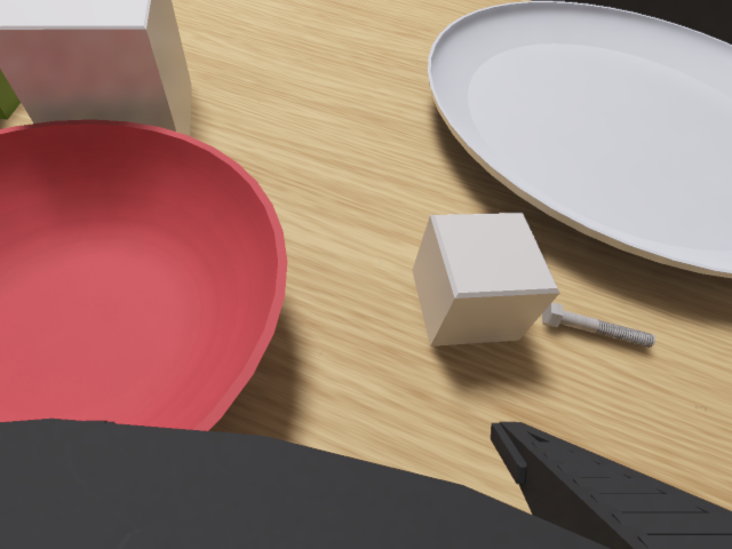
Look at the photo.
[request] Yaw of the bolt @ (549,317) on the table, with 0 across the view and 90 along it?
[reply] 14°.
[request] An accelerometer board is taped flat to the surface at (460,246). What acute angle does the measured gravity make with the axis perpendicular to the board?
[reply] 0°.
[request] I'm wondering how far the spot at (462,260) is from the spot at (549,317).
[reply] 5.4cm.
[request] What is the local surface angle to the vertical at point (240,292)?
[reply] 43°.
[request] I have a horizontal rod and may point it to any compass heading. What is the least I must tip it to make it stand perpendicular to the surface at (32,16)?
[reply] 90°.
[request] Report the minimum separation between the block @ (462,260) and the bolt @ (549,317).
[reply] 1.3cm.
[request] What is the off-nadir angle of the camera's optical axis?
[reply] 37°.
